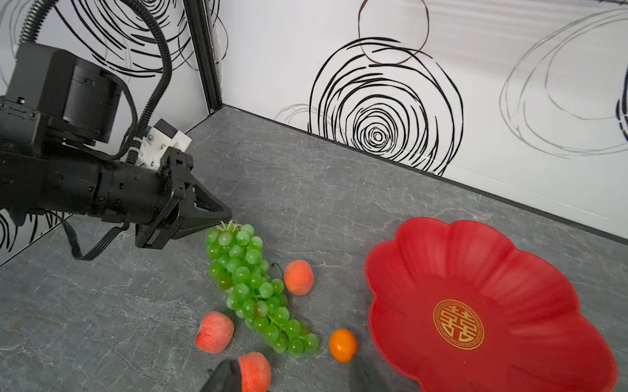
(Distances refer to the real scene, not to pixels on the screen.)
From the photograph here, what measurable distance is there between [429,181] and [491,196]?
0.384 feet

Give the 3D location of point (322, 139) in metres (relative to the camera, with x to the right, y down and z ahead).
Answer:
(0.016, -0.124, 0.690)

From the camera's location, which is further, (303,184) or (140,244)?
(303,184)

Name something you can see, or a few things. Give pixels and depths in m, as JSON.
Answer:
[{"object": "shallow red flower-shaped plastic bowl", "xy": [470, 262], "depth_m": 0.421}]

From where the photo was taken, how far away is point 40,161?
20.3 centimetres

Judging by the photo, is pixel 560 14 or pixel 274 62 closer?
pixel 560 14

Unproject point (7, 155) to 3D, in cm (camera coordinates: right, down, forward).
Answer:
(-21.0, -2.6, 18.3)

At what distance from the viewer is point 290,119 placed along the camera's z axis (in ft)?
2.318

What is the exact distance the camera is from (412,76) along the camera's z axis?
0.539 meters

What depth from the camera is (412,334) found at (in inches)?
14.21

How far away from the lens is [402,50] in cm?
52.5

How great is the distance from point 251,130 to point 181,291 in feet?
1.245

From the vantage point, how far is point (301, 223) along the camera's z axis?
0.477m

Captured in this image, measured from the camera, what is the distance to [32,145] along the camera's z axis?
8.04 inches

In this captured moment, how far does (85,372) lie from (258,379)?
0.684 ft

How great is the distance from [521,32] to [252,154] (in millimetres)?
471

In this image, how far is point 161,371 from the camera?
31.4 centimetres

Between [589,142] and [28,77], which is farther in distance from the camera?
[589,142]
